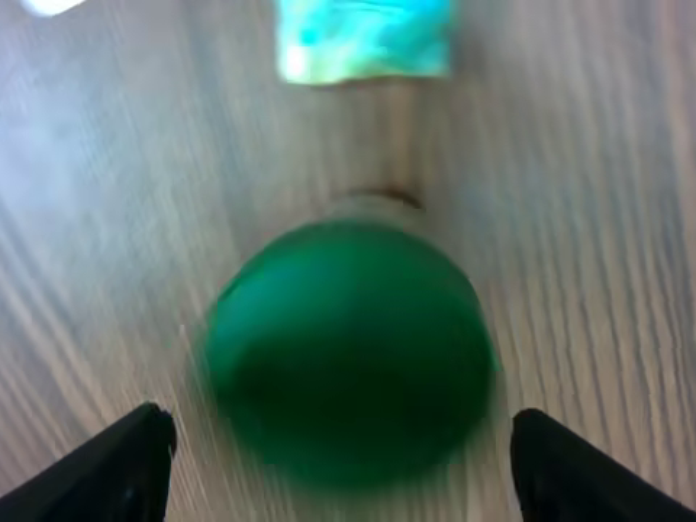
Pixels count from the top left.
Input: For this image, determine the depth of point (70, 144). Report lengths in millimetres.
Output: 186 millimetres
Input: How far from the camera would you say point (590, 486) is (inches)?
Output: 2.6 inches
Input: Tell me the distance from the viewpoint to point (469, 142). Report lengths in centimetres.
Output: 17.5 centimetres
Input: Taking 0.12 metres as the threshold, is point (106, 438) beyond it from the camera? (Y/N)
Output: N
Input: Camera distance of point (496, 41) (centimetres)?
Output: 16.4 centimetres
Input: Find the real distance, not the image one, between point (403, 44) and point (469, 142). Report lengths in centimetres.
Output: 5.2 centimetres
